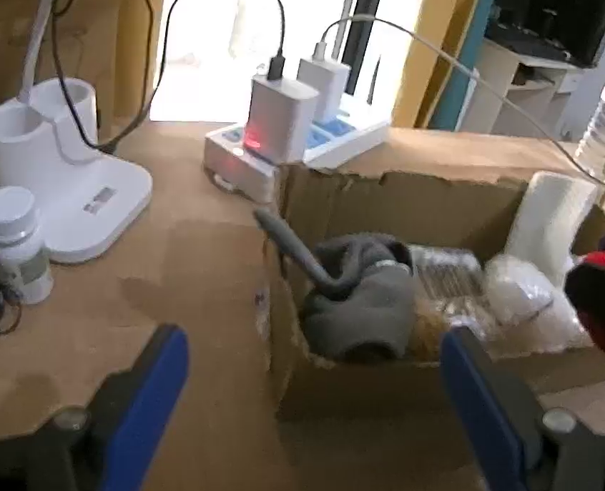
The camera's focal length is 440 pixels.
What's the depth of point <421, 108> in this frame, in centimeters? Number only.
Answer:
106.5
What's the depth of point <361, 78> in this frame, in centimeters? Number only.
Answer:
126.7
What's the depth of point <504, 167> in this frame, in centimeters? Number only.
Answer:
45.6
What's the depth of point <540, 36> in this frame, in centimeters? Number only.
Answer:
148.5
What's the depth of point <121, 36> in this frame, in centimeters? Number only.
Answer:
32.9
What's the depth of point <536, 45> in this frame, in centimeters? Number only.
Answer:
127.9
